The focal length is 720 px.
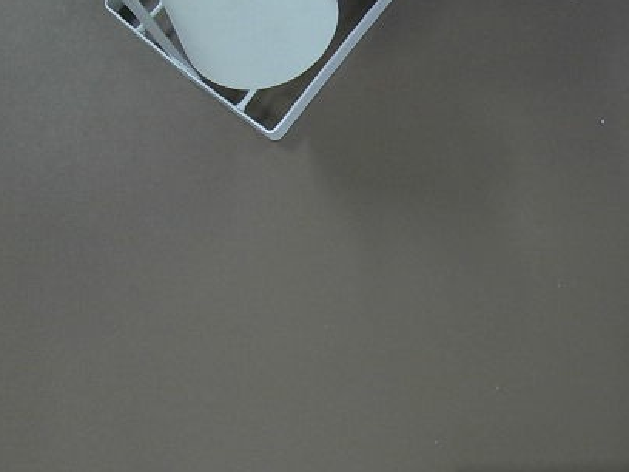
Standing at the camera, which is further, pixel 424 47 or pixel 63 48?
pixel 63 48

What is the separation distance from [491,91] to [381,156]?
0.074m

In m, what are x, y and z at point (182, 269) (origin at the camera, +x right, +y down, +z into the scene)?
(-0.075, 0.019, 0.423)

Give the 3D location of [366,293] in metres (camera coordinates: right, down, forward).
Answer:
(0.029, 0.033, 0.403)

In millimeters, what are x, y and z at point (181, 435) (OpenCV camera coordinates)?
(-74, 112, 405)

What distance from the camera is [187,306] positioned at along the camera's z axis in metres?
0.418

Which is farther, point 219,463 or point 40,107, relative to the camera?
point 40,107

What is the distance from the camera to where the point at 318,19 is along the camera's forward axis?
0.328 m

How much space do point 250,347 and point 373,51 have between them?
0.187 m

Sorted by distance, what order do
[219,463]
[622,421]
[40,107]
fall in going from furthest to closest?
1. [40,107]
2. [219,463]
3. [622,421]

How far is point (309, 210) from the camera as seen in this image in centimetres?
41.7

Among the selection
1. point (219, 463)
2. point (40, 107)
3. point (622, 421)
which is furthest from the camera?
point (40, 107)

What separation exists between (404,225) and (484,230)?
45 millimetres

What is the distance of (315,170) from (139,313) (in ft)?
0.428

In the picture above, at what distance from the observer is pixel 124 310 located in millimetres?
424

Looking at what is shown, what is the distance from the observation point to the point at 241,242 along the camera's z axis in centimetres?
42.0

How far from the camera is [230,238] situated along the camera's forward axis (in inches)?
16.59

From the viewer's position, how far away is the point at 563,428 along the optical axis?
37.2cm

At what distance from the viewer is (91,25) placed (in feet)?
1.510

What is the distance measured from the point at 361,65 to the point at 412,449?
22.3 centimetres

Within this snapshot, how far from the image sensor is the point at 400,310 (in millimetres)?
398

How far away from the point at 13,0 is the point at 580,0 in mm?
344

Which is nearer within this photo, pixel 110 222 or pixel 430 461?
pixel 430 461
